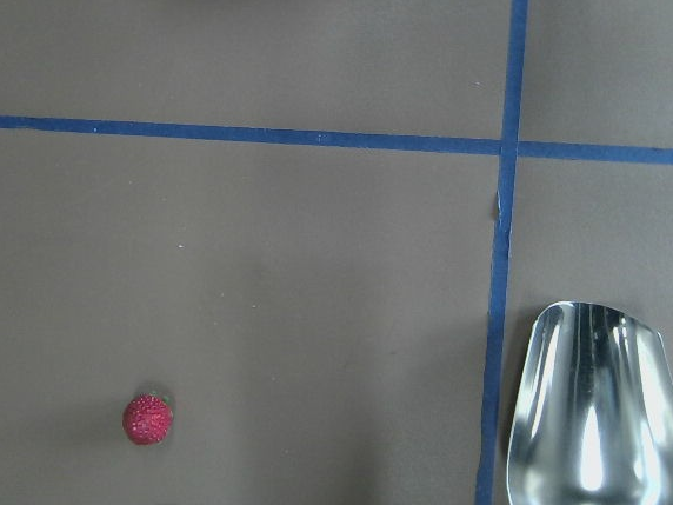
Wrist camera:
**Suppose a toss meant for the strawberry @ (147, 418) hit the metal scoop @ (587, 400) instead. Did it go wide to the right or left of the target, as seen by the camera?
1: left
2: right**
2

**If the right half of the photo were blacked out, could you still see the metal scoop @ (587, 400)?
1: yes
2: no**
2

